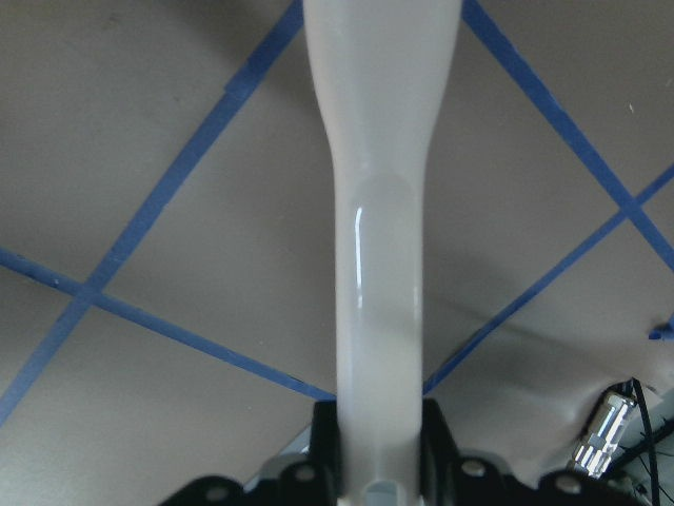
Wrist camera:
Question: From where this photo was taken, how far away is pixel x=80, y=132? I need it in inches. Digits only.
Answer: 8.7

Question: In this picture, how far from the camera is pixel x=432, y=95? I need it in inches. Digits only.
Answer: 5.2

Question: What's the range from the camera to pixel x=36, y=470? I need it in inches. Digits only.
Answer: 13.1

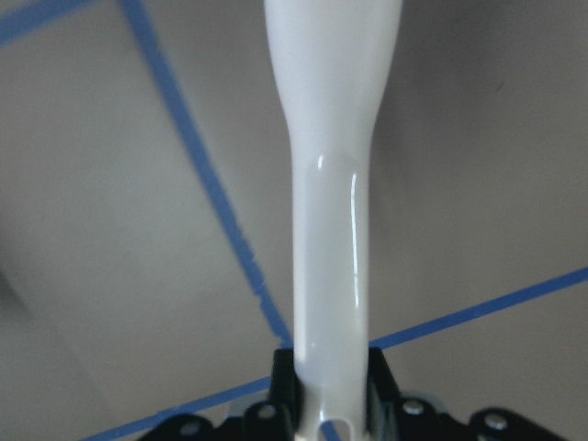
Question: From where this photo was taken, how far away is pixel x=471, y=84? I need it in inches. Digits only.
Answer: 8.3

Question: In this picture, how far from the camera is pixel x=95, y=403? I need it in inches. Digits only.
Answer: 11.2

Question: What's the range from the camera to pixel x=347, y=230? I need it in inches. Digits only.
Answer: 5.2

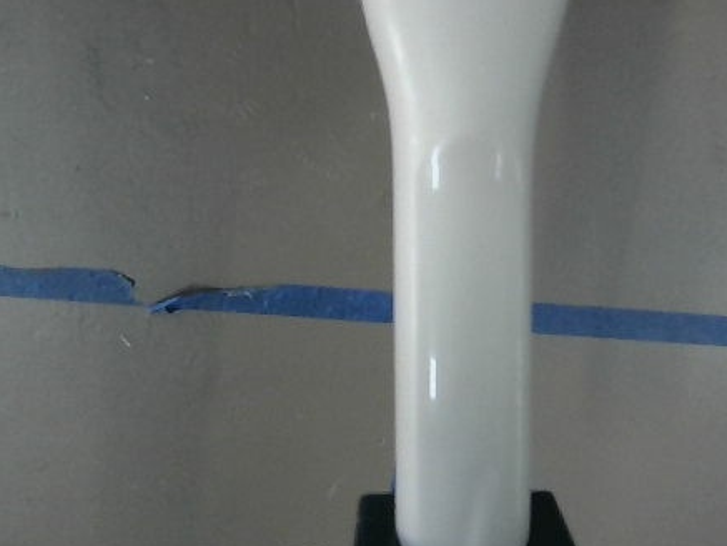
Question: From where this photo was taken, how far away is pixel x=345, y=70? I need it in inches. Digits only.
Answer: 7.5

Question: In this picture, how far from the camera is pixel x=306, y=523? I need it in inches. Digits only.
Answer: 9.7

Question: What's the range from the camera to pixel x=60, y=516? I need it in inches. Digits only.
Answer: 9.5

